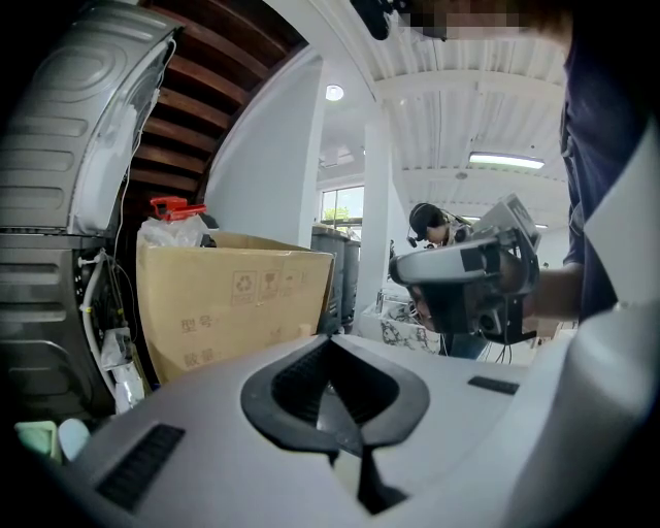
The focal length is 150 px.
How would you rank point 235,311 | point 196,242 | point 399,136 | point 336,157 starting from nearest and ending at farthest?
point 235,311 < point 196,242 < point 399,136 < point 336,157

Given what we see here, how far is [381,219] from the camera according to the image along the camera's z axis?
138.7 centimetres

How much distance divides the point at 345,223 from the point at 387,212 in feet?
9.309

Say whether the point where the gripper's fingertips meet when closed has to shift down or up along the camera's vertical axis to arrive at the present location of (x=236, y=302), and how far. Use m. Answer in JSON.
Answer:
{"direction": "down", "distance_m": 0.028}

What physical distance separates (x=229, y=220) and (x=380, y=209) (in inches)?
52.68

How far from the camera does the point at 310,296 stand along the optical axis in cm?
49.8

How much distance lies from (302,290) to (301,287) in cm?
1.4

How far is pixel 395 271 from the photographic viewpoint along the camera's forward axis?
12.8cm

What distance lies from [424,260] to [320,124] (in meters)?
1.030

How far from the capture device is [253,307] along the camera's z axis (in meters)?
0.307

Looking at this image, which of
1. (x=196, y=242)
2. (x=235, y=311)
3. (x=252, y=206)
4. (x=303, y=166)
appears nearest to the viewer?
(x=235, y=311)

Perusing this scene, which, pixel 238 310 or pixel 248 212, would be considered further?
pixel 248 212

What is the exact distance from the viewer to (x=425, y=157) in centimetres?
218.7

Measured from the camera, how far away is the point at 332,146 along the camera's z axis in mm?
2668

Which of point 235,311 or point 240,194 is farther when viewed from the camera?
point 240,194

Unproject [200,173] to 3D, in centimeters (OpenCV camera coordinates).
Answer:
(-136.1, -92.3, 122.7)

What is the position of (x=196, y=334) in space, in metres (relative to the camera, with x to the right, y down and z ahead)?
(-0.238, 0.132, 0.212)

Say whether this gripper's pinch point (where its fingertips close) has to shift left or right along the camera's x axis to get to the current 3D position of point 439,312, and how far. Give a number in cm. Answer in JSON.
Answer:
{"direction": "right", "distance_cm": 9.9}

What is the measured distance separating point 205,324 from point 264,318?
5.29 inches

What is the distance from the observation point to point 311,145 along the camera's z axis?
713 mm

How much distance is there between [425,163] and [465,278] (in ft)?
11.198

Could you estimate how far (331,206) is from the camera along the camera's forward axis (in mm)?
4334

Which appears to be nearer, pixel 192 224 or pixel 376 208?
pixel 192 224

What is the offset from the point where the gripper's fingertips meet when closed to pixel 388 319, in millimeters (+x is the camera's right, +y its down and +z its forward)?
(334, 287, 734)

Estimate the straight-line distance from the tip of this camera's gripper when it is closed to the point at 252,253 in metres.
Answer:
0.250

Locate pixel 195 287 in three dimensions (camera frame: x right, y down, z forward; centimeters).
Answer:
(-22.1, 4.3, 20.7)

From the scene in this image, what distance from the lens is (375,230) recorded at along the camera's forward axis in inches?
55.68
